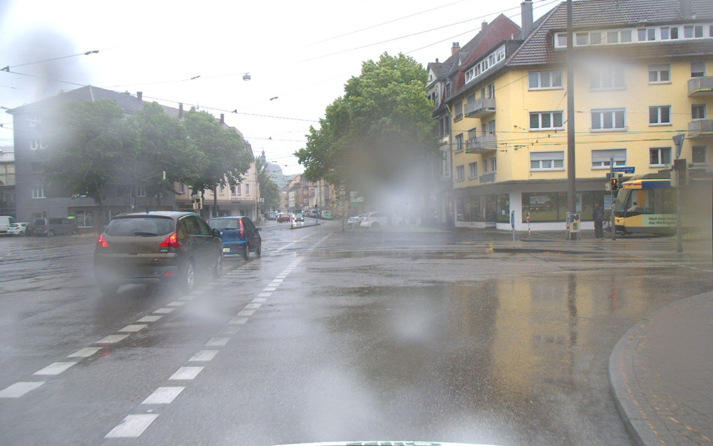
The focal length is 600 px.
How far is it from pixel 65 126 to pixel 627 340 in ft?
202

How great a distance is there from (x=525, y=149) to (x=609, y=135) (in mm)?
5874

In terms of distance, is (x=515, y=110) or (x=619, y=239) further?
(x=515, y=110)

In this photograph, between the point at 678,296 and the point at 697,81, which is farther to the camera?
the point at 697,81

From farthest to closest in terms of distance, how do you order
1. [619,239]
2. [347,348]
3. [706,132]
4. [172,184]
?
[172,184] → [706,132] → [619,239] → [347,348]

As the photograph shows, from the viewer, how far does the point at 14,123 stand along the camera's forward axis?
245 ft

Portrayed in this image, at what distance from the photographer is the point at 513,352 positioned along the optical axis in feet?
22.6

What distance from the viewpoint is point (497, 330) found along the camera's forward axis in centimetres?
819

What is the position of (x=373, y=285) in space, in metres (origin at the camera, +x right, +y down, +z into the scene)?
(0.23, 1.39, 13.25)

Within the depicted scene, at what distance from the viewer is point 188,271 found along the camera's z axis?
1177cm

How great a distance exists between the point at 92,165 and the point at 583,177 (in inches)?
1813

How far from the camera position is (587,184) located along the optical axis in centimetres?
4259

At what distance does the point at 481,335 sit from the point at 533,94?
37922mm

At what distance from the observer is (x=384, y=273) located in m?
15.7

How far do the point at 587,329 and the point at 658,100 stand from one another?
39.2 metres

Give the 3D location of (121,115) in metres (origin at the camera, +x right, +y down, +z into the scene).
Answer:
(-26.01, -10.71, 64.75)

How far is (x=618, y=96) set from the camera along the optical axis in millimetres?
42285

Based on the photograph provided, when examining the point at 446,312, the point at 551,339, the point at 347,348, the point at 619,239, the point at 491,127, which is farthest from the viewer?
the point at 491,127

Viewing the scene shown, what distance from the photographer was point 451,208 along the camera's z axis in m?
64.5

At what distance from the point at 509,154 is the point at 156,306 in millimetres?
36837

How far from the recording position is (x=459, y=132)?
54.9 metres

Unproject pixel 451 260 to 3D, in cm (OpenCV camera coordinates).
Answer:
(279, 122, 1869)

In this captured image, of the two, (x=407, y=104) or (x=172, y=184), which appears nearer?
(x=407, y=104)
